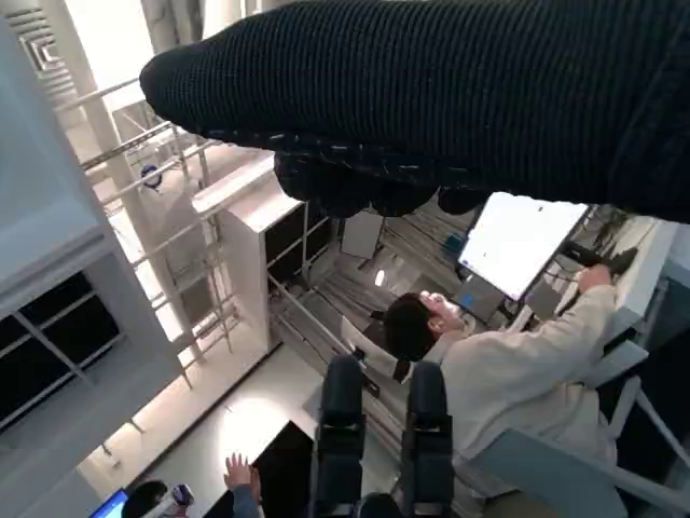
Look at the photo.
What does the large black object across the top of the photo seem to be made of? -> It seems to be made of ribbed or knitted fabric.
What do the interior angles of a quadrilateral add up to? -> The interior angles of a quadrilateral add up to 360 degrees.
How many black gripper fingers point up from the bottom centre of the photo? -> Two
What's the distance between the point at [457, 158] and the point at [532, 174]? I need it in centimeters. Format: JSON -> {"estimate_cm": 1.2}
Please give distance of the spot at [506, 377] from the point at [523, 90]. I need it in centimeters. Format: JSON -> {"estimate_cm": 94.1}
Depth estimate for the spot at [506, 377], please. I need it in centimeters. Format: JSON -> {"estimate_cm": 90.5}
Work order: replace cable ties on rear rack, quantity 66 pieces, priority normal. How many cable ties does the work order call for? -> 66 pieces
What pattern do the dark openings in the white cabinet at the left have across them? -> They are crossed by thin pale bars that form a grid.
